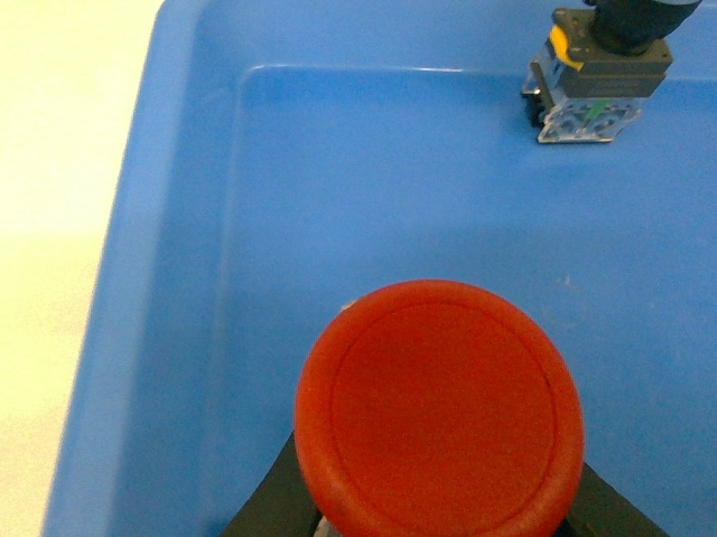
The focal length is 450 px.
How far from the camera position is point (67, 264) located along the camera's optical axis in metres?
0.141

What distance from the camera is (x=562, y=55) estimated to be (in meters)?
0.147

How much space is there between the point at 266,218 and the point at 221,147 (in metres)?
0.030

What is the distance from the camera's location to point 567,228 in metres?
0.157

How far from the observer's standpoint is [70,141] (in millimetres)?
161

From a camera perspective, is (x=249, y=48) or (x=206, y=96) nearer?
(x=206, y=96)

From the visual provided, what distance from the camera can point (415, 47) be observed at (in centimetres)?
17.7

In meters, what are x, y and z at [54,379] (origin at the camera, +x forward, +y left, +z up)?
(0.126, 0.088, -0.029)

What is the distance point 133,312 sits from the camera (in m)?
0.102

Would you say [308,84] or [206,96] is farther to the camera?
[308,84]

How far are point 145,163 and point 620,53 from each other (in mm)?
147

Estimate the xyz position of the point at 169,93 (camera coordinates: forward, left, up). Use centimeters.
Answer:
(13.0, 5.7, 5.3)

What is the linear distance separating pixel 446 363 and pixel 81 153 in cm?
15.6

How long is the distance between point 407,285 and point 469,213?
92 mm

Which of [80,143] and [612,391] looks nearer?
[612,391]

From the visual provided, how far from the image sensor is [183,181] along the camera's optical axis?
4.94 inches

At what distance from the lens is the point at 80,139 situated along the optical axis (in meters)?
0.162

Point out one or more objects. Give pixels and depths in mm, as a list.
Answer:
- red button [438, 408]: 64 mm
